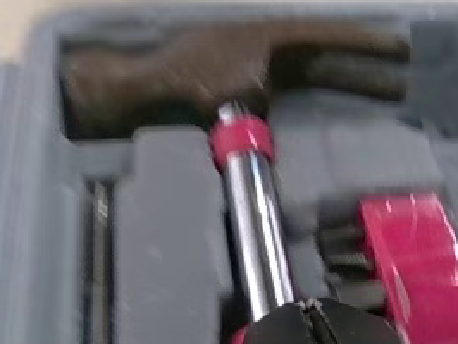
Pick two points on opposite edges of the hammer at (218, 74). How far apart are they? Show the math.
Real size ≈ 7.6 cm
Endpoints: (67, 95), (407, 48)
Size in the image = sqrt((407 - 67)^2 + (95 - 48)^2) = 343 px
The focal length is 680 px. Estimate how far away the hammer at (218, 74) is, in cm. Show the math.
Distance = focal length * real size / size in the image = 680 * 7.6 / 343 = 15.1 cm
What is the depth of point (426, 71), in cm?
16.2
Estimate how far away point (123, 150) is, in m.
0.140
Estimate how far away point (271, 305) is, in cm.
11.5
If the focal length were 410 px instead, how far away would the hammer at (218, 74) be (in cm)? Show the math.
Distance = focal length * real size / size in the image = 410 * 7.6 / 343 = 9.1 cm
